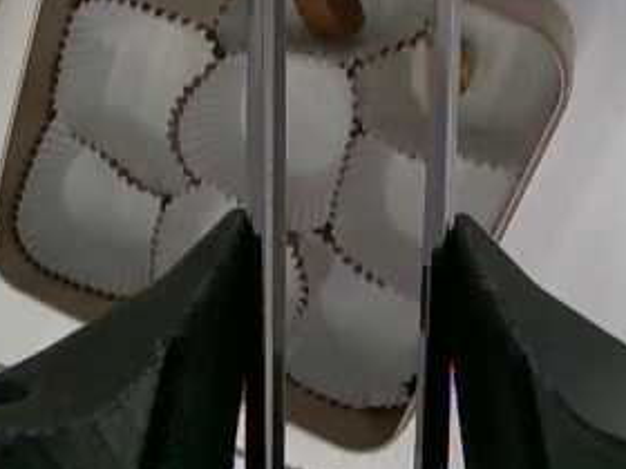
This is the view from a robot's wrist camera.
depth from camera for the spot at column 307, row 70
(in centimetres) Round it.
32 cm or so.
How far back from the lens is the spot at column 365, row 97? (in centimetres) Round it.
32 cm from the camera.
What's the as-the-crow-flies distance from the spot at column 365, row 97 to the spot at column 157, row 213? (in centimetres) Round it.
Roughly 11 cm.
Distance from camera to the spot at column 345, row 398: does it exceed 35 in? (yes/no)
No.
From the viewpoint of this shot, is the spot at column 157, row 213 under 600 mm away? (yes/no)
Yes.
